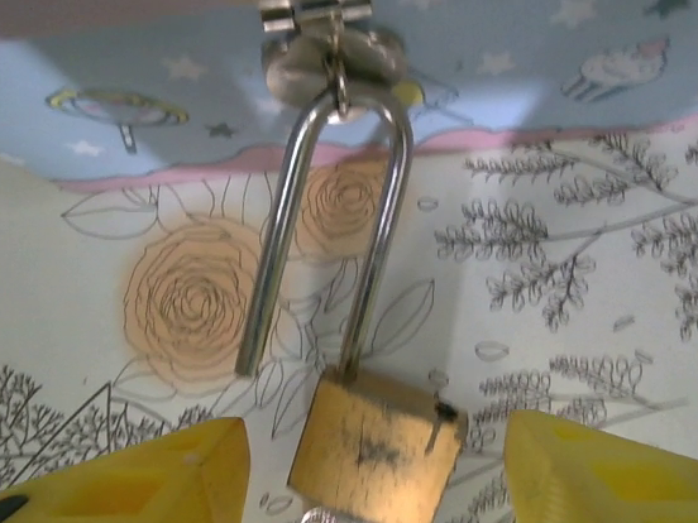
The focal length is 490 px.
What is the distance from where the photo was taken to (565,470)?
67 mm

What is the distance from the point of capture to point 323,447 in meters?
0.10

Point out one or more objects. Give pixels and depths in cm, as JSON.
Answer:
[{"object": "flowered table", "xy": [616, 334], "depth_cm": 10.5}, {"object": "pale blue tin", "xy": [565, 82], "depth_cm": 9.1}, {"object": "brass padlock", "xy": [374, 460], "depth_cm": 9.2}]

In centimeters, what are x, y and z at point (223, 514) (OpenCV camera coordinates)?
(-2.0, 4.1, 7.9)

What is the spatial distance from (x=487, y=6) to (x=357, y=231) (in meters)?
0.06

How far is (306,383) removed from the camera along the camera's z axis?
0.11 meters

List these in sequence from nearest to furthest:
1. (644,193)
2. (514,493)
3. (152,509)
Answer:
(152,509)
(514,493)
(644,193)

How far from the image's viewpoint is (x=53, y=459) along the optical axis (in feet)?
0.39

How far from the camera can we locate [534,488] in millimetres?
75

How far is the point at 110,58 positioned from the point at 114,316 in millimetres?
69

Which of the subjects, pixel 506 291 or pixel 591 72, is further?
pixel 506 291

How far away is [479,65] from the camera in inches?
3.27

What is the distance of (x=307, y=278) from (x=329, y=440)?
38 millimetres

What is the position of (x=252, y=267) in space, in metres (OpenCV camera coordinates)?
(-0.023, 0.001, 0.120)

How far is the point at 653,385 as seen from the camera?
102 millimetres

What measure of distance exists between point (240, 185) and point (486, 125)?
0.199 ft

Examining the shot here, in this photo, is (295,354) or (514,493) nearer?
(514,493)

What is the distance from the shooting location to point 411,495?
92mm
